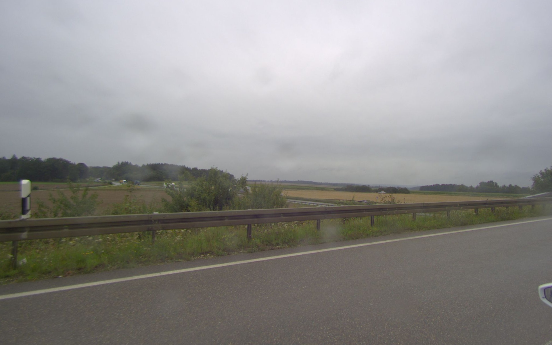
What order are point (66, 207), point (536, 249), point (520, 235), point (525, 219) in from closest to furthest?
point (536, 249) → point (520, 235) → point (525, 219) → point (66, 207)

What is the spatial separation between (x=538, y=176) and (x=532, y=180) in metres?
0.84

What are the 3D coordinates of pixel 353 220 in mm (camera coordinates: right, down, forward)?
(2233, 1316, 8435)

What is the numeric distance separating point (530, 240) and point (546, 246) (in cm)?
47

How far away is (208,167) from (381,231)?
25.6 ft

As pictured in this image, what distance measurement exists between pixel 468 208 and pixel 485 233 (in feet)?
14.1

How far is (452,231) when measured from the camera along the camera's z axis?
7.72 meters

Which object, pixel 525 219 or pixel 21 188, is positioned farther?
pixel 525 219

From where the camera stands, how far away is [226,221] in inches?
225

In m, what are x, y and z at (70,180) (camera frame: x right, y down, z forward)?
(-8.40, 0.23, 11.44)

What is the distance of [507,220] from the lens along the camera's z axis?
33.1 feet

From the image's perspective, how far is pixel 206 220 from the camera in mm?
5582

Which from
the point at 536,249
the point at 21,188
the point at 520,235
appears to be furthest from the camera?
the point at 520,235

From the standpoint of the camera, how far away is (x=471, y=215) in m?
10.4

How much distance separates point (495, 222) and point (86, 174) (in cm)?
1517

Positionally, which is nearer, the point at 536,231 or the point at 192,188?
the point at 536,231

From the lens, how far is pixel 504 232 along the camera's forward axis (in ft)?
25.7

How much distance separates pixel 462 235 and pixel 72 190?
13.7 metres

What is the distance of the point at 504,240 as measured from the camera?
6.74 meters

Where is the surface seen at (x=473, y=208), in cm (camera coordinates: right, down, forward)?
(788, 130, 1140)

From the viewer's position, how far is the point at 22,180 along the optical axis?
423cm

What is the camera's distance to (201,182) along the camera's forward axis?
11.5m
